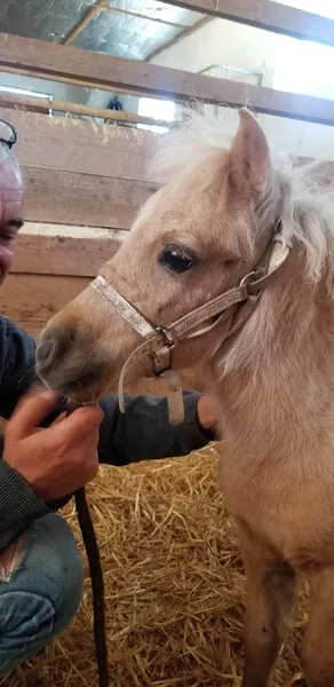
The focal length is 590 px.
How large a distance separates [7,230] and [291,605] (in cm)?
113

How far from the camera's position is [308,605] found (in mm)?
1875

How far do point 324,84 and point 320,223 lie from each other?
5.13 meters

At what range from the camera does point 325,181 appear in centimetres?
122

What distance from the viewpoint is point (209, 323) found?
1061mm

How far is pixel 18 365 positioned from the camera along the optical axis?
1488 millimetres

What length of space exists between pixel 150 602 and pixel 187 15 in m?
8.42

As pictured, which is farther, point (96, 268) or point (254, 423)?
point (96, 268)

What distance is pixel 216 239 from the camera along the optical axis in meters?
1.00

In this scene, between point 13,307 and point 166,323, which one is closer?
point 166,323

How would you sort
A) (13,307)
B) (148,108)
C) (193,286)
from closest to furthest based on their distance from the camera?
1. (193,286)
2. (13,307)
3. (148,108)

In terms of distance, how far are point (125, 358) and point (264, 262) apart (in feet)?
0.99

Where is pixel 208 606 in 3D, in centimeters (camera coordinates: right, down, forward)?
(13, 80, 179)

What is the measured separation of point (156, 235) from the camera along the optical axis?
1004 millimetres

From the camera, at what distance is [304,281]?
108cm

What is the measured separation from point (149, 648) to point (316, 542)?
739 millimetres

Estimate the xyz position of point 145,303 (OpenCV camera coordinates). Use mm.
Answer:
(-36, -67, 1010)

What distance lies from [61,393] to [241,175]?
1.60ft

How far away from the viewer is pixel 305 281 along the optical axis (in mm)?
1080

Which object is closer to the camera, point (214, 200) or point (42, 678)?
point (214, 200)

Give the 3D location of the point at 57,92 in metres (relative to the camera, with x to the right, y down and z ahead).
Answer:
(-2.18, -5.00, 11.78)

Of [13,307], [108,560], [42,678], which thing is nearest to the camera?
[42,678]

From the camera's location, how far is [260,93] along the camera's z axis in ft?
9.61
